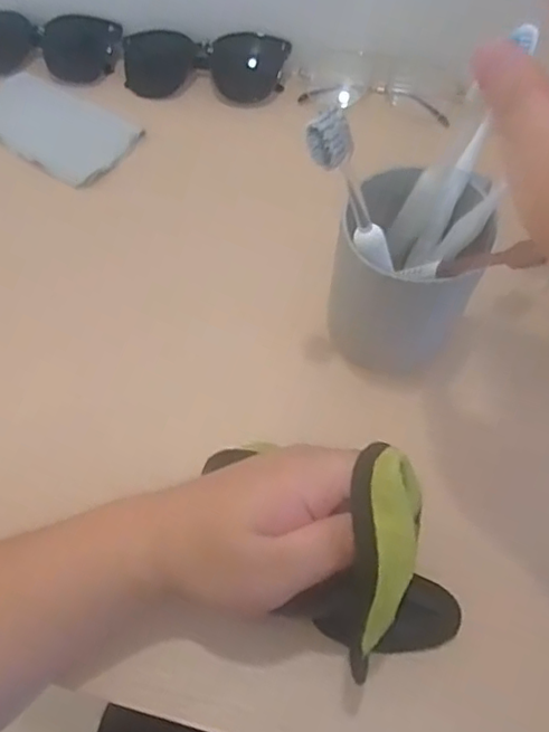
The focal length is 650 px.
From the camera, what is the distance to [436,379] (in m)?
0.41

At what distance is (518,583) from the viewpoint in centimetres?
35.8

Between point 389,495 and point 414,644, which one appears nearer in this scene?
point 389,495

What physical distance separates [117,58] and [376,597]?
0.48 meters

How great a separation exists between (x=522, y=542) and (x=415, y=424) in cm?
8.6

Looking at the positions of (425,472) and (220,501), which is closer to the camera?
(220,501)

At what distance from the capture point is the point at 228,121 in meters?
0.53

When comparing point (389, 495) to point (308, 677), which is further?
point (308, 677)

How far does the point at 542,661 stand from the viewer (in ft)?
1.14

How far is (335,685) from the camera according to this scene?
1.093 ft

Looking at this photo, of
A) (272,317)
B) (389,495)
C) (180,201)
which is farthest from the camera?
(272,317)

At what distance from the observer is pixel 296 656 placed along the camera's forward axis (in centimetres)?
33.9

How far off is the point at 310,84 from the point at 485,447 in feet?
1.09

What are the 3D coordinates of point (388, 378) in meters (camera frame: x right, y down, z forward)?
(0.071, 0.007, 0.417)

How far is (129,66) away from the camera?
534 mm

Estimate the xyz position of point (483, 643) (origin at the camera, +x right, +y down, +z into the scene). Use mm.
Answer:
(107, 143, 350)

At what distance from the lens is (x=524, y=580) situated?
35.8 cm

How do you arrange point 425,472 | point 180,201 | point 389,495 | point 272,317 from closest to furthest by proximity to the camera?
1. point 389,495
2. point 425,472
3. point 180,201
4. point 272,317

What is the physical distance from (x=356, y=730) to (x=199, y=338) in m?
0.32

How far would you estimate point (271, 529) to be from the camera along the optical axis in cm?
27.4

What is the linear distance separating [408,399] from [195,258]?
0.23 m

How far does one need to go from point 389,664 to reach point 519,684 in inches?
2.58

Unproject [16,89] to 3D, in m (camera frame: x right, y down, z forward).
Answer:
(-0.221, -0.237, 0.527)
